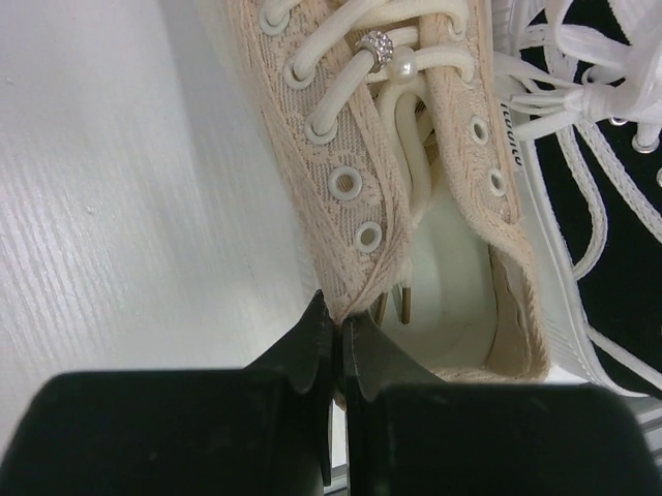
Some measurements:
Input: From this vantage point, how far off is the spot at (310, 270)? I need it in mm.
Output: 188 mm
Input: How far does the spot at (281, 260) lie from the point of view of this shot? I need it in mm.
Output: 183 mm
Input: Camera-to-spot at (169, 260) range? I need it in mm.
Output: 171 mm
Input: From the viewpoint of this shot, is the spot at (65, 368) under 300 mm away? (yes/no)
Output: yes
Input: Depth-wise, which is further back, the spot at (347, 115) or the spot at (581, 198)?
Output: the spot at (581, 198)
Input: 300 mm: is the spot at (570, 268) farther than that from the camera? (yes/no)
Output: no
